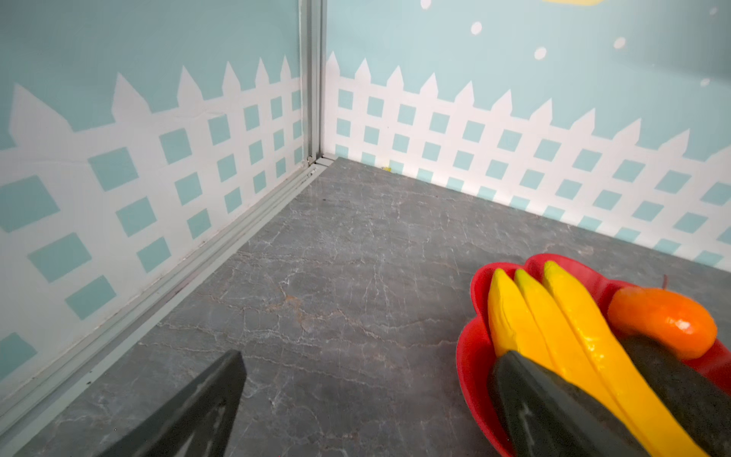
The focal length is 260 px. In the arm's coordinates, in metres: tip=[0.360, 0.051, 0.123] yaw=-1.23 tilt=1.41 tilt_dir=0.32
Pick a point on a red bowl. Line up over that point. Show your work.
Red bowl: pixel (476, 353)
Going straight down, the gripper lands: below the image
Error right in the image ~ 0.090 m
Error up in the image ~ 0.051 m
Image right, in the arm's axes = (cos(yaw), sin(yaw)) = (cos(-1.23), sin(-1.23)) = (0.334, -0.942)
Image up, in the arm's axes = (-sin(yaw), cos(yaw)) = (0.942, 0.334)
Move = error right * image right + error up * image up = 0.090 * (0.334, -0.942) + 0.051 * (0.942, 0.334) = (0.078, -0.068) m
Target = tip + move = (0.360, 0.051) + (0.078, -0.068) = (0.438, -0.017) m
Length of the move = sqrt(0.078**2 + (-0.068)**2) = 0.103 m
Lined up to begin with (within 0.02 m)? 0.103 >= 0.02, so no
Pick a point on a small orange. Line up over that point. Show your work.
Small orange: pixel (656, 313)
Going straight down, the gripper lands: below the image
Error right in the image ~ 0.244 m
Error up in the image ~ 0.078 m
Image right, in the arm's axes = (cos(yaw), sin(yaw)) = (cos(-1.23), sin(-1.23)) = (0.334, -0.942)
Image up, in the arm's axes = (-sin(yaw), cos(yaw)) = (0.942, 0.334)
Move = error right * image right + error up * image up = 0.244 * (0.334, -0.942) + 0.078 * (0.942, 0.334) = (0.155, -0.204) m
Target = tip + move = (0.360, 0.051) + (0.155, -0.204) = (0.515, -0.153) m
Length of the move = sqrt(0.155**2 + (-0.204)**2) = 0.256 m
Lined up to begin with (within 0.02 m)? 0.256 >= 0.02, so no
